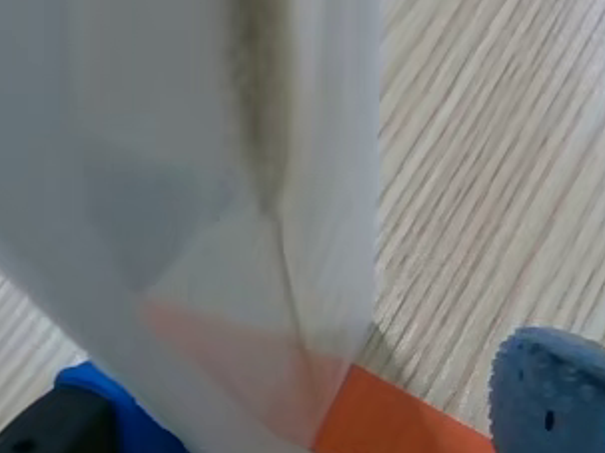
Need depth of point column 590, row 130 from the camera. In centimeters, please.
18.2 cm
Given 40 cm, is point column 4, row 304 nearer the camera than that? Reply YES or NO.
YES
Which lies at the greater depth: point column 448, row 40 or point column 398, row 308?
point column 448, row 40
How far is point column 448, row 40 away from point column 28, row 384? In centimeters, please.
12.5 cm
camera distance: point column 52, row 442 less than point column 28, row 384? Reply YES or NO.
YES
Point column 592, row 132: less than 10 cm from camera? Reply YES or NO.
NO
How far is it from point column 52, row 442 over to point column 592, row 132? In centimeters, please.
13.7 cm
